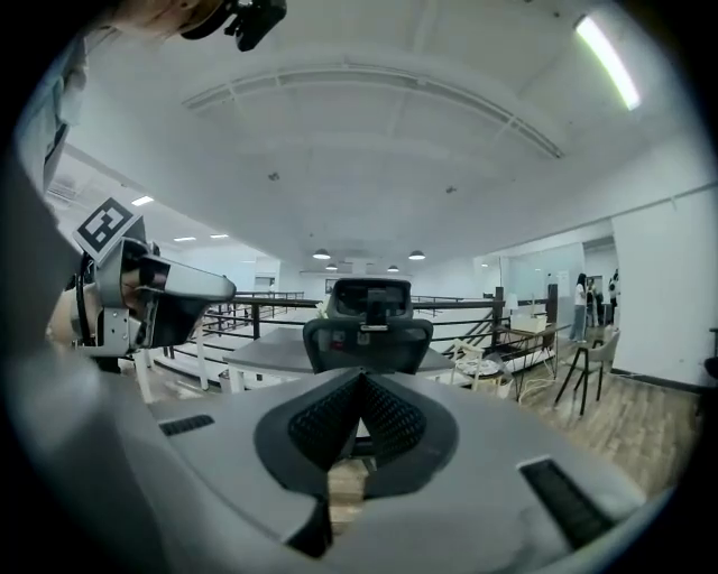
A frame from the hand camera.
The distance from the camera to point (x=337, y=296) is 24.7 inches.
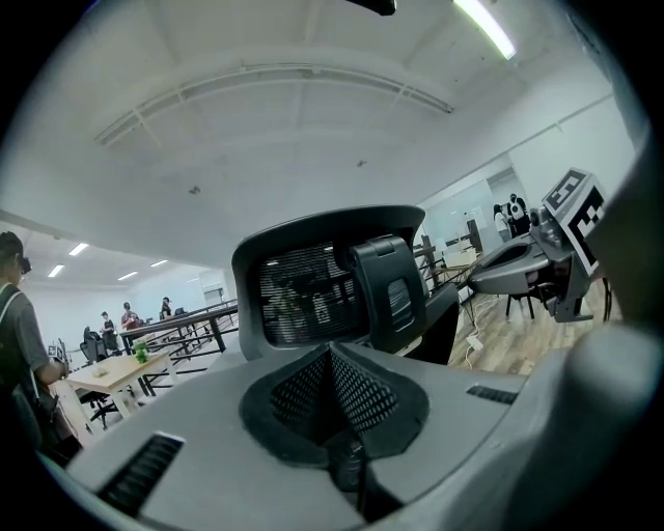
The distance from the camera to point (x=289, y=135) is 83.0 inches.
